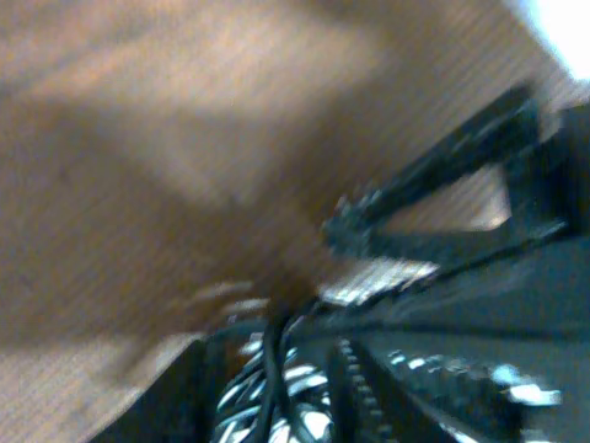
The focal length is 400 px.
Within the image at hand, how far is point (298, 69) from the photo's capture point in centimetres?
16.0

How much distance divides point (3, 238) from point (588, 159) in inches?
6.70

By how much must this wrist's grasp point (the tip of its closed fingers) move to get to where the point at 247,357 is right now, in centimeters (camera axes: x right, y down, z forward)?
(-1.3, 1.7, 5.4)

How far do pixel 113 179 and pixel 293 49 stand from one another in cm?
8.6

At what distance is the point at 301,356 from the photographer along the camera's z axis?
0.432 ft

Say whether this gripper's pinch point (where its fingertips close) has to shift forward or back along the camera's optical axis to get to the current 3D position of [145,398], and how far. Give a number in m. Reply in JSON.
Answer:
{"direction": "back", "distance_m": 0.029}

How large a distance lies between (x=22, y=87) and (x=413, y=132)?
0.495 feet

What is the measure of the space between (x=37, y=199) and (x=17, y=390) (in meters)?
0.07

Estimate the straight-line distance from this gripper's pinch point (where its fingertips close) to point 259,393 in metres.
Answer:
0.06

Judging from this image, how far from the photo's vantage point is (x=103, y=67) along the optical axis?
143mm

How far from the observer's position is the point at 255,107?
15.5cm

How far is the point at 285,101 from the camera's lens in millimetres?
158

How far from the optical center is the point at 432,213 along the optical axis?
0.17 m

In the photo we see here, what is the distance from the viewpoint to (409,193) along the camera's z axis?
132mm

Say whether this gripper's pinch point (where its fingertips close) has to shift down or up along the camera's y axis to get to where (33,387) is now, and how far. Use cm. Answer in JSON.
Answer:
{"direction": "down", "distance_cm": 2.4}

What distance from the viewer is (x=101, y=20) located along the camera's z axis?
14.3cm

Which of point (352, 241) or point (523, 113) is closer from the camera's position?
point (523, 113)

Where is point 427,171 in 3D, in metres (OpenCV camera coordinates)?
(0.041, -0.016, 0.128)

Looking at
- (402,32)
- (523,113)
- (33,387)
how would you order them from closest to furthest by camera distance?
(523,113) < (33,387) < (402,32)

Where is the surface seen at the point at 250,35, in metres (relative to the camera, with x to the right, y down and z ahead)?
(-0.018, -0.073, 0.156)

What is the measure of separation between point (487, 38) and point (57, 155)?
185 mm

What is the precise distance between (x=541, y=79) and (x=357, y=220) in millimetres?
119

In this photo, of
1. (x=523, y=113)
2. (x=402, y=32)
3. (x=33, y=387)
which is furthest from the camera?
(x=402, y=32)

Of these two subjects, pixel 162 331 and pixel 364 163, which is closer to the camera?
pixel 162 331

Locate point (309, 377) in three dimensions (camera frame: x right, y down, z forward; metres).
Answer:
(0.005, 0.054, 0.139)

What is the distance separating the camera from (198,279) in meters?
0.15
